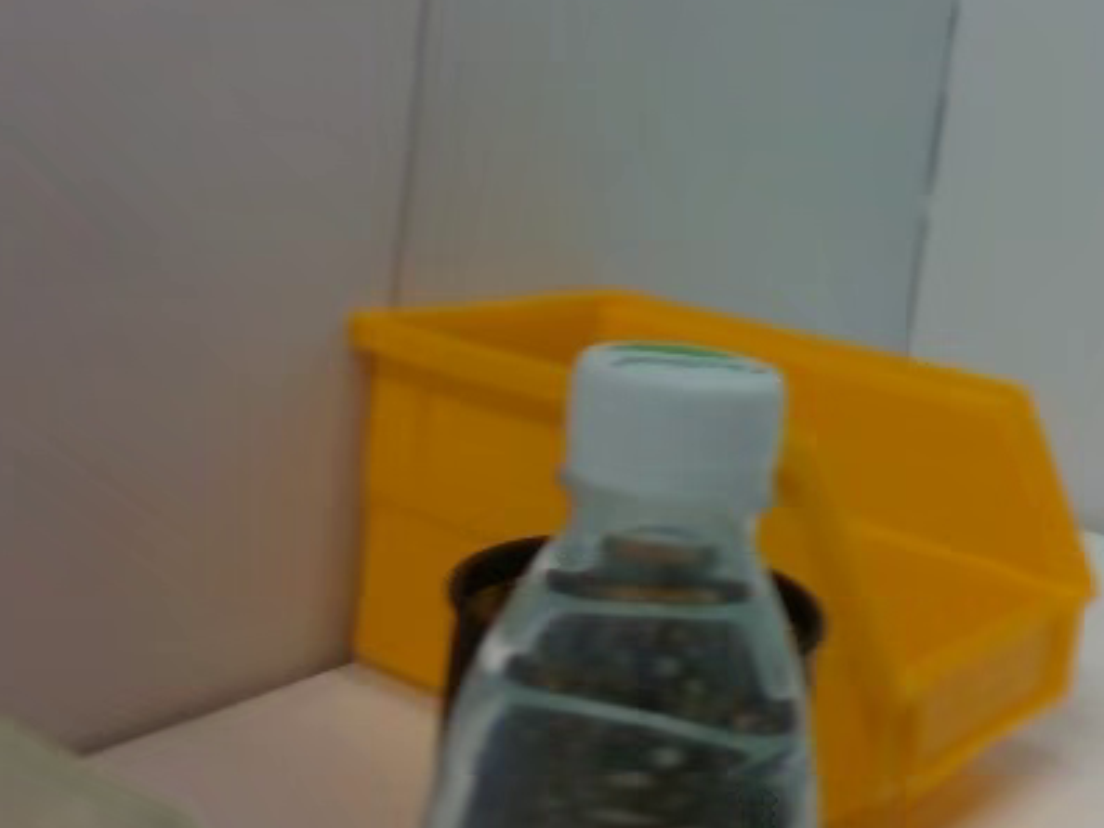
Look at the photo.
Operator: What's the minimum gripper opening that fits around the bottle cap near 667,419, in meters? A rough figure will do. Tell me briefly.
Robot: For the bottle cap near 667,419, the width is 0.03 meters.
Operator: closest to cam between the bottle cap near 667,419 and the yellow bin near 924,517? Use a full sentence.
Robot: Looking at the bottle cap near 667,419 and the yellow bin near 924,517, what sits nearer the lens is the bottle cap.
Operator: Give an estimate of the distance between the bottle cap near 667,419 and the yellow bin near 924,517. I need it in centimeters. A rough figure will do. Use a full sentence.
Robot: The actual distance between the bottle cap near 667,419 and the yellow bin near 924,517 is close to 37 centimeters.
